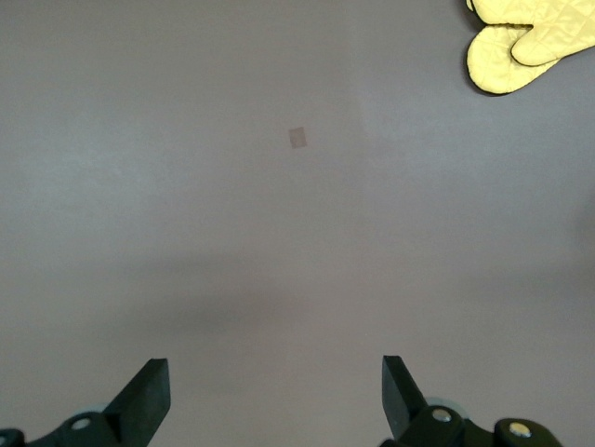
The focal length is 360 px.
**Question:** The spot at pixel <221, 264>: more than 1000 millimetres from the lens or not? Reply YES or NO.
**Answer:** NO

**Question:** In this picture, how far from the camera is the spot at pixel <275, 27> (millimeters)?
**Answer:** 540 millimetres

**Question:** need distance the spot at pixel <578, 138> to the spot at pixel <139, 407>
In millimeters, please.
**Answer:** 650 millimetres

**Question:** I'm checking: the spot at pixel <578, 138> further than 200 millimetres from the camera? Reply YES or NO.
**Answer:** YES

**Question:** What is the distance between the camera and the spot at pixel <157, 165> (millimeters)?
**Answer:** 573 millimetres

